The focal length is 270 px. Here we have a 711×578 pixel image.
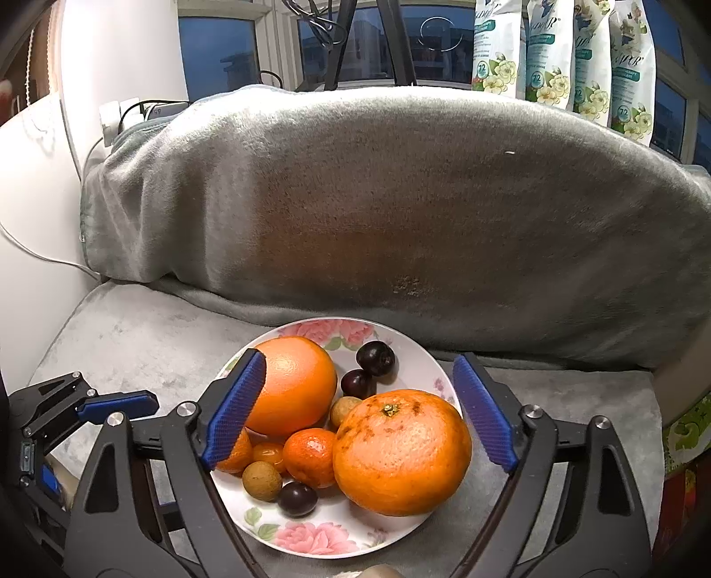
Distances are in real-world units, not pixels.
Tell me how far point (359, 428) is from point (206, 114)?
0.784 ft

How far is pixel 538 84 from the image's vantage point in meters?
0.194

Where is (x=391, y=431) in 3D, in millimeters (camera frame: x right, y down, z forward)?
(15, 67, 107)

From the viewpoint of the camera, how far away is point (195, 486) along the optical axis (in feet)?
0.135

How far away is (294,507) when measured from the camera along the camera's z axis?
11.4 cm

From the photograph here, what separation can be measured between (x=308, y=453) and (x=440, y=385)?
0.311 ft

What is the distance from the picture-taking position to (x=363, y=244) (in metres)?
0.175

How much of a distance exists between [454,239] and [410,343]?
0.083 meters

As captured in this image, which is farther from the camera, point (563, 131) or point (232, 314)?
point (232, 314)

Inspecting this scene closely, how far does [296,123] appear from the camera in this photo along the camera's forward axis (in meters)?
0.135

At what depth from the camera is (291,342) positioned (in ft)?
0.550

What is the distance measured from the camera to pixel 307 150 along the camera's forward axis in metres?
0.141

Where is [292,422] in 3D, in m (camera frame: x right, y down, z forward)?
(-0.039, 0.084, 0.144)

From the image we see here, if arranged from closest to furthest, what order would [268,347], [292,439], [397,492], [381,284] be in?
[397,492] < [292,439] < [268,347] < [381,284]

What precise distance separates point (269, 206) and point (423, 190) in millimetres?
98

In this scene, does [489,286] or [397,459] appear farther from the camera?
[489,286]

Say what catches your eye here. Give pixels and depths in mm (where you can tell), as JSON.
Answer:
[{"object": "big blanket-covered cushion", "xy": [400, 200], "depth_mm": 147}, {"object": "large orange", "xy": [293, 384], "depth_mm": 146}, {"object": "flowered plate", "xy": [311, 539]}, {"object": "dark plum", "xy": [376, 358], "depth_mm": 180}]

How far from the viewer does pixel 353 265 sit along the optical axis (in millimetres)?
191
